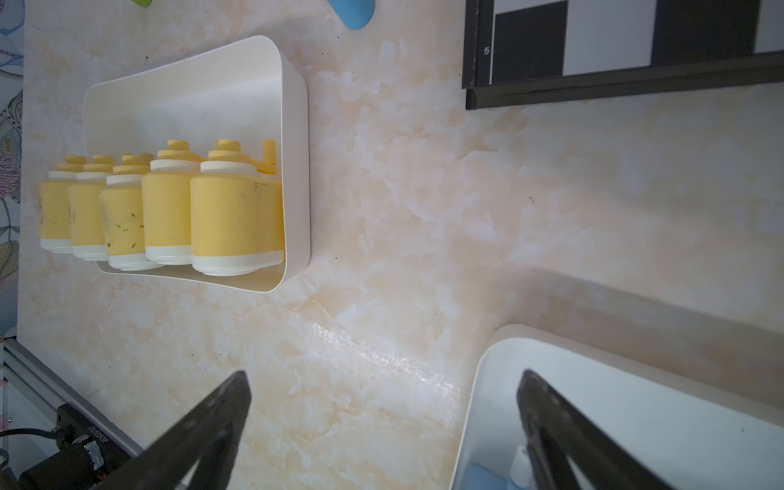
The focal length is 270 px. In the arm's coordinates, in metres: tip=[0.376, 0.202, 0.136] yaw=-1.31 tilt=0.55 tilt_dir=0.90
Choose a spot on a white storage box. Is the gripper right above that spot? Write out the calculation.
White storage box: at (232, 92)
Where the gripper would land: (440, 303)
Error right in the image ≈ -0.206 m
Error up in the image ≈ 0.178 m
Image right, in the arm's axes = (cos(yaw), sin(yaw)) = (cos(-1.31), sin(-1.31)) = (0.258, -0.966)
Image up, in the arm's axes = (-sin(yaw), cos(yaw)) = (0.966, 0.258)
Move = error right × image right + error up × image up = -0.206 × (0.258, -0.966) + 0.178 × (0.966, 0.258) = (0.119, 0.245) m
New position = tip + move = (0.376, 0.202) + (0.119, 0.245) = (0.495, 0.447) m
Distance to move = √(0.119² + 0.245²) = 0.272 m
Lined up (within 0.02 m)? 0.272 ≥ 0.02, so no
